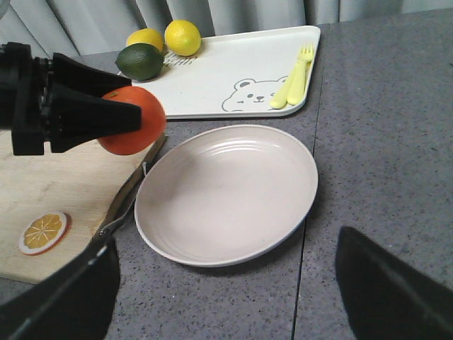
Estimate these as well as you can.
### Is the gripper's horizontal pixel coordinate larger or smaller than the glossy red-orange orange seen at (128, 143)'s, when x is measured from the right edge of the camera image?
smaller

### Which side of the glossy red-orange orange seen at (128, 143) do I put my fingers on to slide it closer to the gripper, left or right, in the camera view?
left

